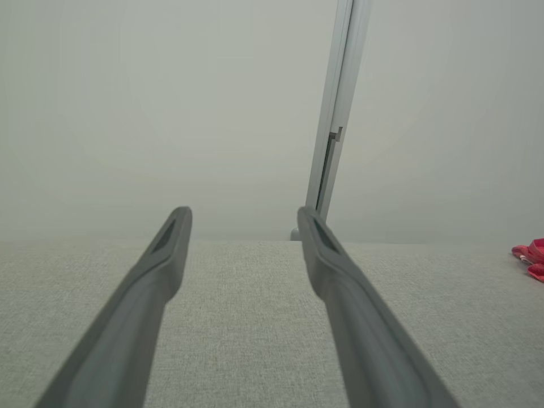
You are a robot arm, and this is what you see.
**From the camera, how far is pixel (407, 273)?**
14.7 inches

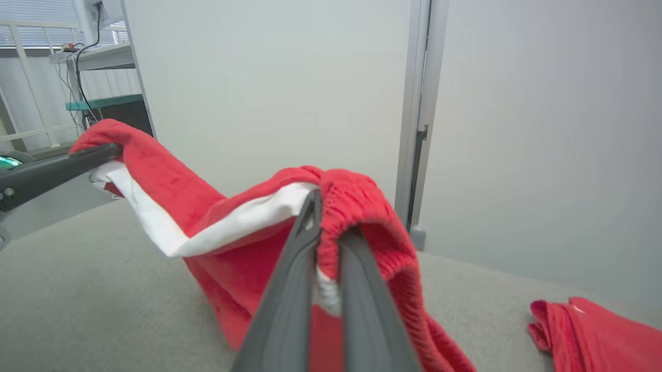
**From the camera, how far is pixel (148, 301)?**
11.1 inches

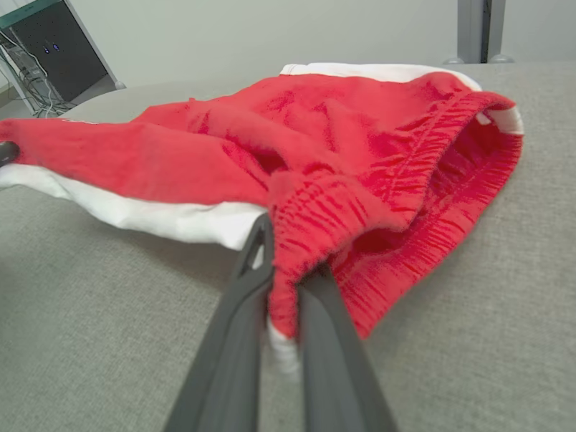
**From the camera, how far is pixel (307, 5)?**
24.8 inches

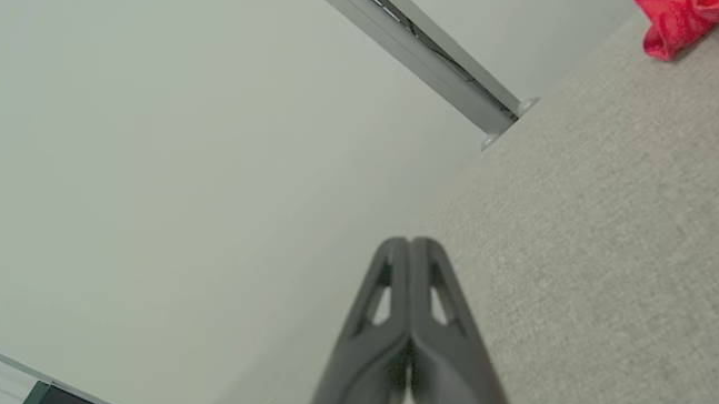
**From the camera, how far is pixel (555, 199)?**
11.9 inches

